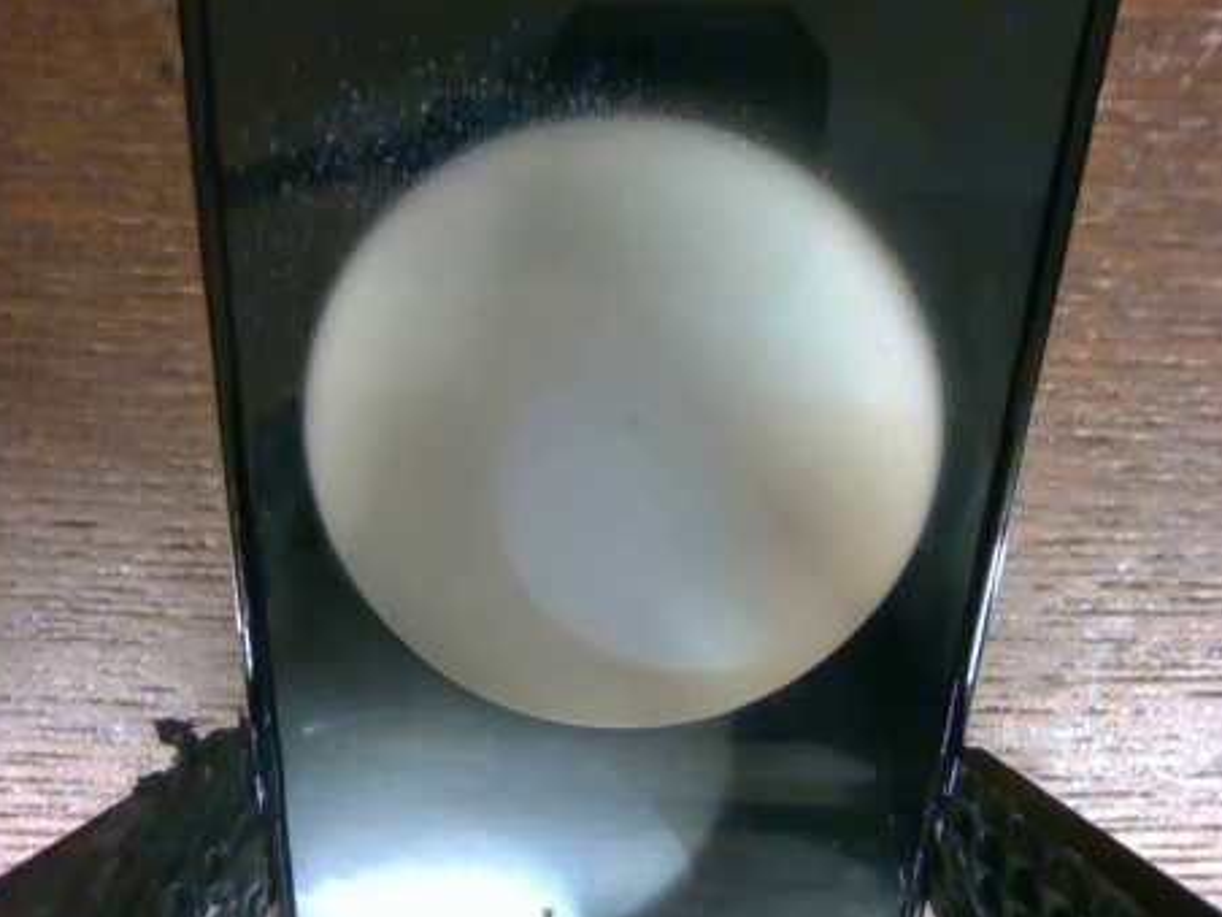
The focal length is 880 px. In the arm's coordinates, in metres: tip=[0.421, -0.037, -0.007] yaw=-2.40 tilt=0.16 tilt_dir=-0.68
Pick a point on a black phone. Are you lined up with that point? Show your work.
Black phone: pixel (498, 834)
Spot straight below the gripper: (609, 790)
Offset right in the image ≈ -0.012 m
Offset up in the image ≈ -0.006 m
Image right, in the arm's axes = (cos(yaw), sin(yaw)) = (cos(-2.40), sin(-2.40)) = (-0.737, -0.675)
Image up, in the arm's axes = (-sin(yaw), cos(yaw)) = (0.675, -0.737)
Move = offset right × image right + offset up × image up = -0.012 × (-0.737, -0.675) + (-0.006) × (0.675, -0.737) = (0.005, 0.013) m
New position = tip + move = (0.421, -0.037) + (0.005, 0.013) = (0.426, -0.024) m
Distance to move = √(0.005² + 0.013²) = 0.014 m
Lined up (within 0.02 m)? 0.014 < 0.02, so yes
